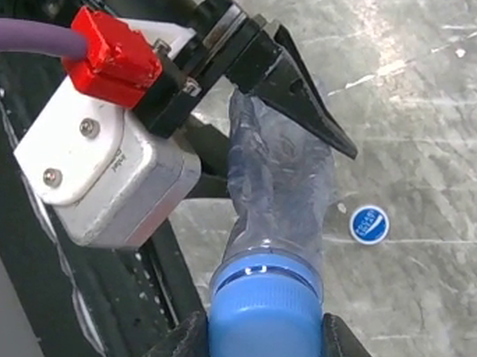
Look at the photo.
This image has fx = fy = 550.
How far would the fingers have to move in a straight line to touch the blue cap located at (265,318) (cm)? about 1.3 centimeters
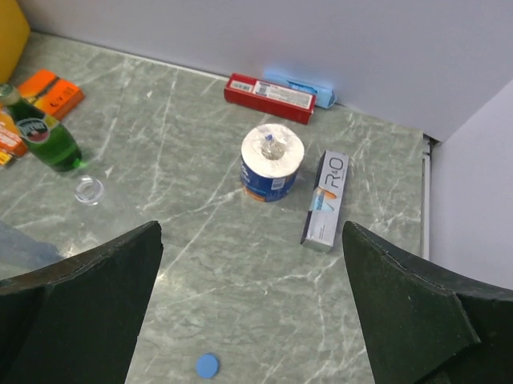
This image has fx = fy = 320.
How far would the fingers have to move in a straight line to touch the blue cap located at (207,366) (cm)? about 41.1 centimeters
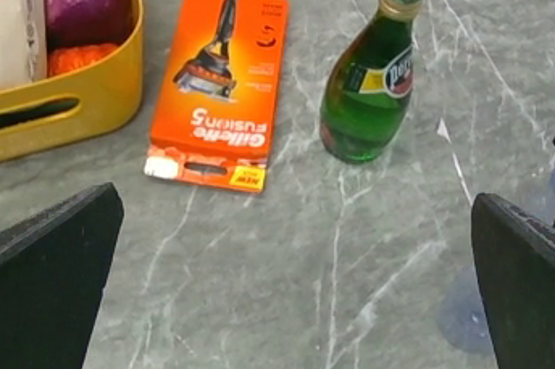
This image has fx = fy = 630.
How far would the fingers have to move in a straight line to touch the dark green bottle located at (368,92) (cm)? about 32.6 centimeters
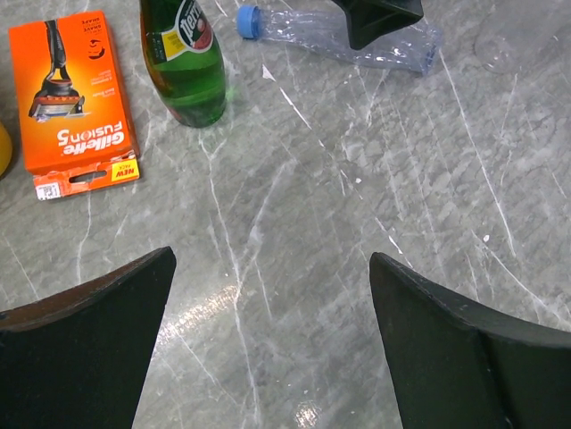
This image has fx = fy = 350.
How far would the fingers have to move in a straight line to touch the orange razor box located at (80,147) (cm)? about 28.3 centimeters
